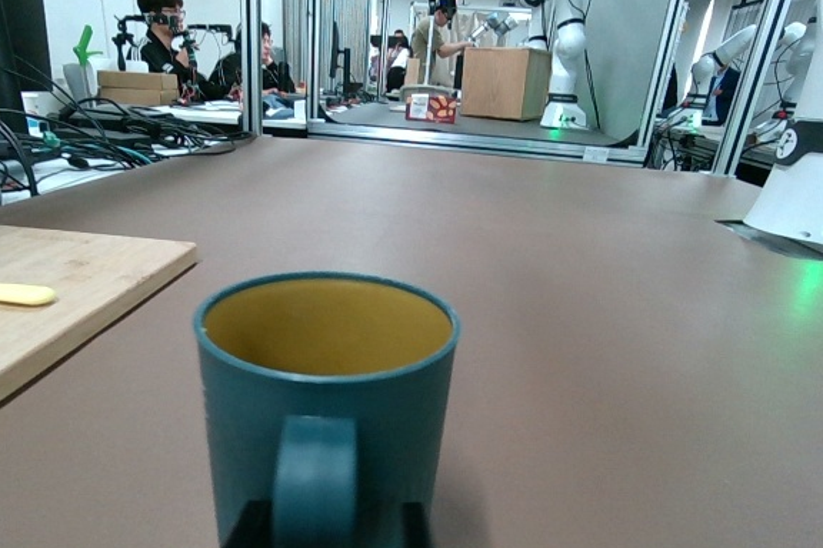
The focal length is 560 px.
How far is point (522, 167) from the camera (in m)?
1.227
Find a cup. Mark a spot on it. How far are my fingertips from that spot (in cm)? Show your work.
Where the fingertips would meet: at (335, 530), depth ≈ 16.4 cm
Cup: at (326, 366), depth ≈ 19.6 cm
Ahead = object depth - fingertip depth = 19.6 - 16.4 = 3.2 cm
Right of the fingertips ≈ -0.5 cm
Down from the fingertips ≈ -4.7 cm
Straight-line distance = √(ahead² + right² + down²) = √(3.2² + (-0.5)² + (-4.7)²) = 5.7 cm
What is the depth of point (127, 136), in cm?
109.5
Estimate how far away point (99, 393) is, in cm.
29.2
